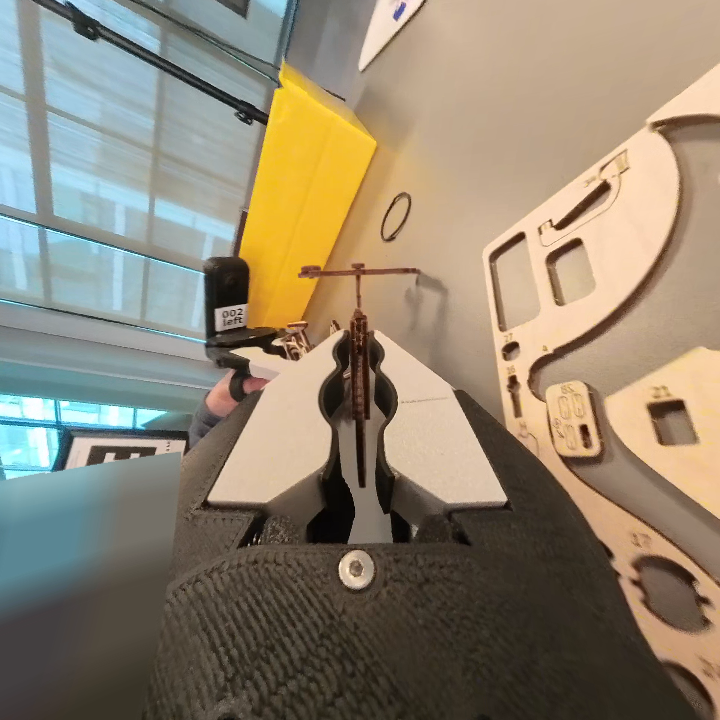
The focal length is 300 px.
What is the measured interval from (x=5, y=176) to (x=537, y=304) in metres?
3.436

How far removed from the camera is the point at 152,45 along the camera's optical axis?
188.7 centimetres

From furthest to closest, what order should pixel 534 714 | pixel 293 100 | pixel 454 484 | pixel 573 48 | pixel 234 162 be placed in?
pixel 234 162 > pixel 293 100 > pixel 573 48 > pixel 454 484 > pixel 534 714

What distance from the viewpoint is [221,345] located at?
0.311 m

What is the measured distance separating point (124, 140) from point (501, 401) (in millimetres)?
3048

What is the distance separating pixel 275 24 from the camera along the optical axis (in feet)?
6.387

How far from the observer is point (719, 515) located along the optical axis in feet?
0.209

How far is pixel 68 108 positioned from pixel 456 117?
3.036 m

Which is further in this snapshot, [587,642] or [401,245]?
[401,245]

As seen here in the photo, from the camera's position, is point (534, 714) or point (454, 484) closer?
point (534, 714)

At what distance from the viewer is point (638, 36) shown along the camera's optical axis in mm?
101

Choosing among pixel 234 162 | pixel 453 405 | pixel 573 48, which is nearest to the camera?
pixel 453 405

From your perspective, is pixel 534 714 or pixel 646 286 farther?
pixel 646 286

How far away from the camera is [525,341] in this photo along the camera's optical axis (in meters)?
0.112

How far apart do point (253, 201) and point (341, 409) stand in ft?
0.769

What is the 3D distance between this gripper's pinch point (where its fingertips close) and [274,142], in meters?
0.241

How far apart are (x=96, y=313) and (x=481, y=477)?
3.626 m

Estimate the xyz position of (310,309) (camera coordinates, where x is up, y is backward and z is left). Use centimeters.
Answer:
(7.0, -42.1, 6.9)

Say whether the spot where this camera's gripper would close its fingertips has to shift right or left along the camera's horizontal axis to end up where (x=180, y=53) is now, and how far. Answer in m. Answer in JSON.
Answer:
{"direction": "left", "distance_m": 1.148}

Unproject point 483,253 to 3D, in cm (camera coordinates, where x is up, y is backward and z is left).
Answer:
(5.1, -14.5, -5.9)

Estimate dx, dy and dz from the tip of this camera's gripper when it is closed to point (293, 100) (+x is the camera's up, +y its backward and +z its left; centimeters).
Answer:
(21.1, -10.8, 5.8)

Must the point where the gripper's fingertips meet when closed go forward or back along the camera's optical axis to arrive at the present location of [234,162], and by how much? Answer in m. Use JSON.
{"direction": "forward", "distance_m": 2.165}

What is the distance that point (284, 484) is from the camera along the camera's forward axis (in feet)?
0.222

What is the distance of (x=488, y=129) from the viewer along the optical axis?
16.0cm

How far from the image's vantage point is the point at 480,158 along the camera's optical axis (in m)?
0.160

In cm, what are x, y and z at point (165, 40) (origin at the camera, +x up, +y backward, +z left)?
(199.2, -188.5, 121.3)

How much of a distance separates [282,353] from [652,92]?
0.287 metres
